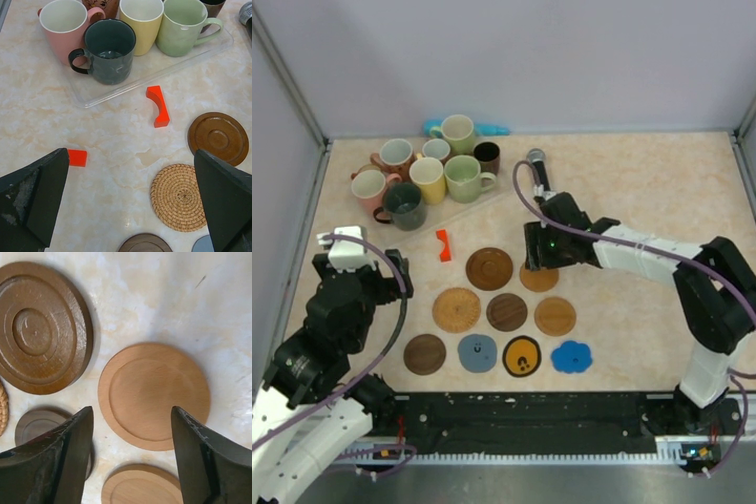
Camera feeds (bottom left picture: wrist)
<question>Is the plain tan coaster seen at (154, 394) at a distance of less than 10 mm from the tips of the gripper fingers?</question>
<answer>No.</answer>
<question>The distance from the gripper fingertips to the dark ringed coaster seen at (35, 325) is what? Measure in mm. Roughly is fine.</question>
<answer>Roughly 115 mm.</answer>
